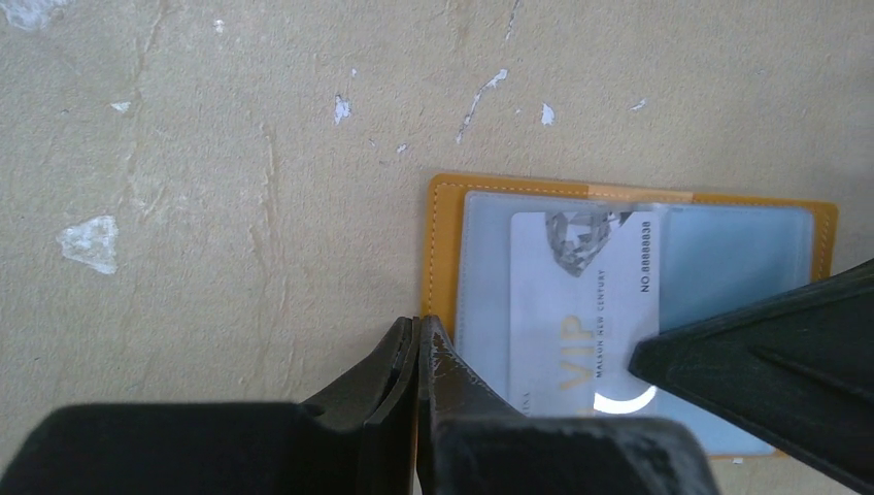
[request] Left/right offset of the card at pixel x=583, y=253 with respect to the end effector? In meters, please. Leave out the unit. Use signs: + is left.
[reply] -0.058
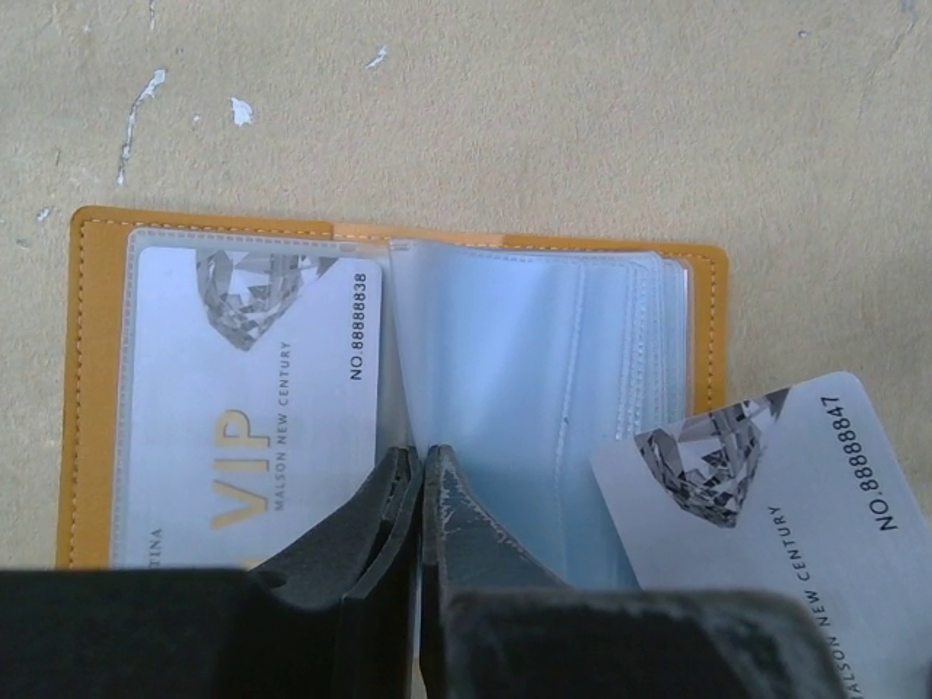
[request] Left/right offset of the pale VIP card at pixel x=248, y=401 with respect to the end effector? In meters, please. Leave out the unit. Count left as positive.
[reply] 0.041
